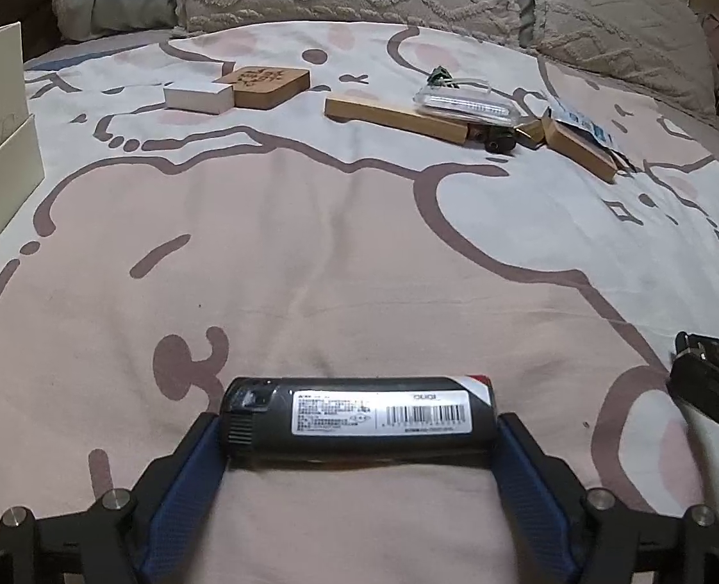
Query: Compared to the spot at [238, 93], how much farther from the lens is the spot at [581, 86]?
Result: 129 millimetres.
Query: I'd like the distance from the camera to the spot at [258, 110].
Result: 264 millimetres.
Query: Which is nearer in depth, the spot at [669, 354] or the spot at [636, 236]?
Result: The spot at [669, 354].
